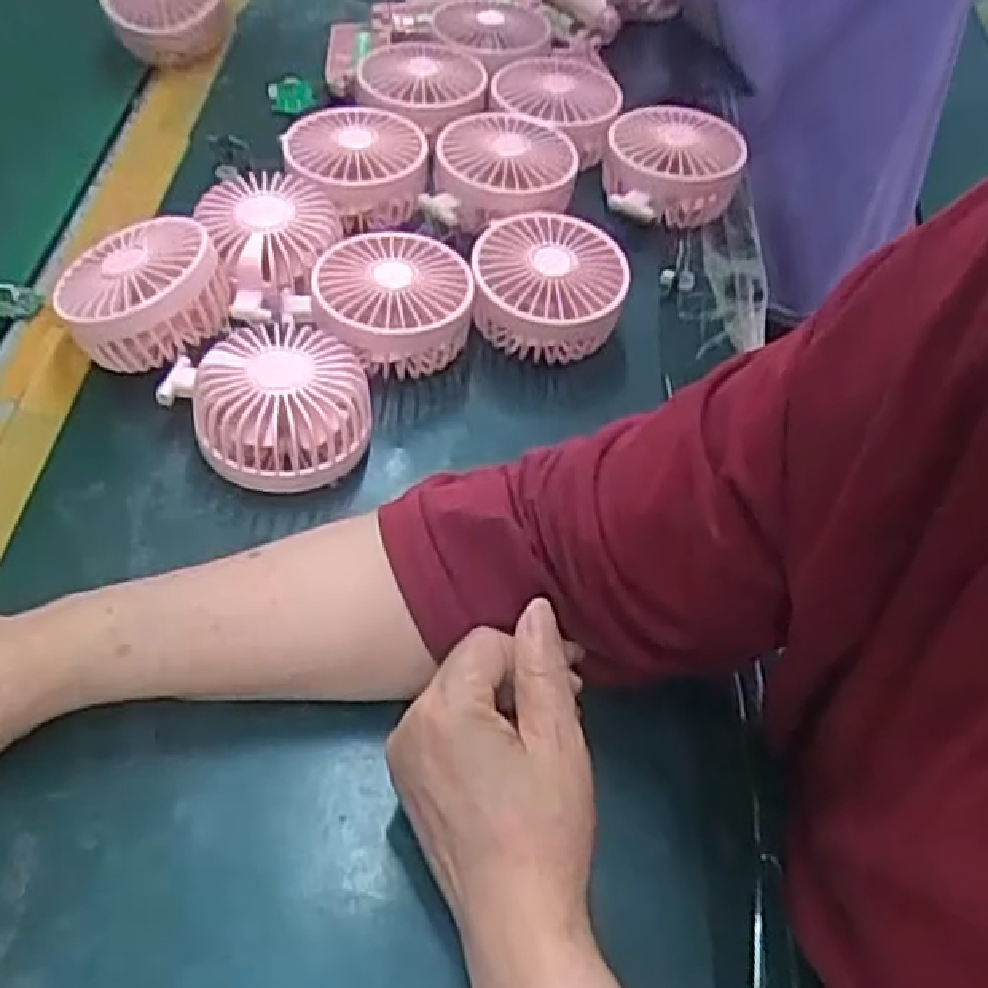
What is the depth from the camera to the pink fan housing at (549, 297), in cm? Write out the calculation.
Opposite edges: (473, 279), (631, 279)
True size parallel to the image plane ≈ 9.1 cm
Size in pixels = 631 - 473 = 158 px
Focal length ≈ 990 px
Distance = focal length × true size / size in pixels = 990 × 9.1 / 158 = 57.0 cm
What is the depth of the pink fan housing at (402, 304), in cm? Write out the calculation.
Opposite edges: (309, 292), (475, 292)
True size parallel to the image plane ≈ 9.2 cm
Size in pixels = 475 - 309 = 166 px
Distance = focal length × true size / size in pixels = 990 × 9.2 / 166 = 54.9 cm
